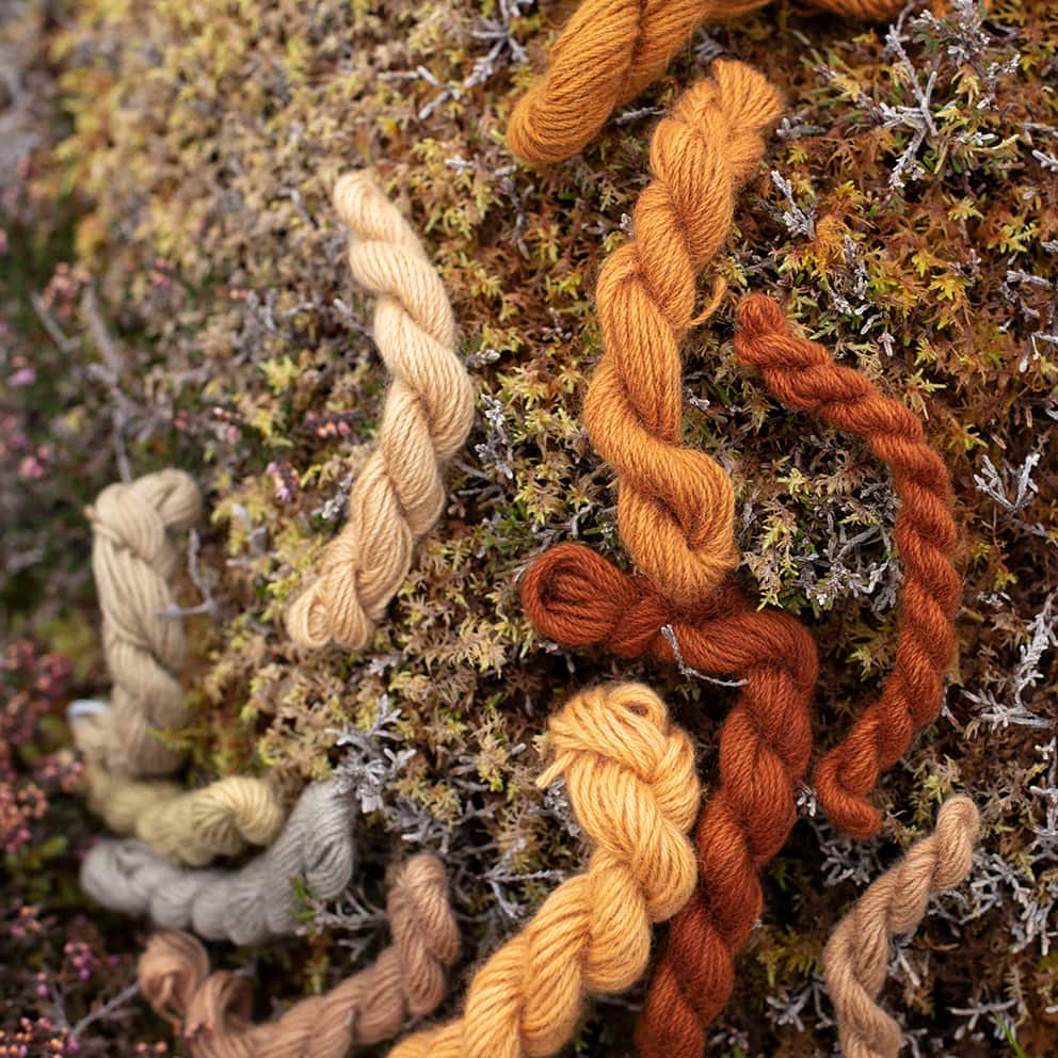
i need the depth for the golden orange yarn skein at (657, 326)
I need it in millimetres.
The golden orange yarn skein at (657, 326) sits about 554 millimetres away.

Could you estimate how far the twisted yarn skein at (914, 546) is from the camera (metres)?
Roughly 0.549 metres.

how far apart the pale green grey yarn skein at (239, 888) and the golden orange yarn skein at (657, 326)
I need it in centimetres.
Roughly 26.7 centimetres in a straight line.

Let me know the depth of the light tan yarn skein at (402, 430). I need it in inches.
It's 22.8 inches away.

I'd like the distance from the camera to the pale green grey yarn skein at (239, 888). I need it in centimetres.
Looks like 62.1 centimetres.

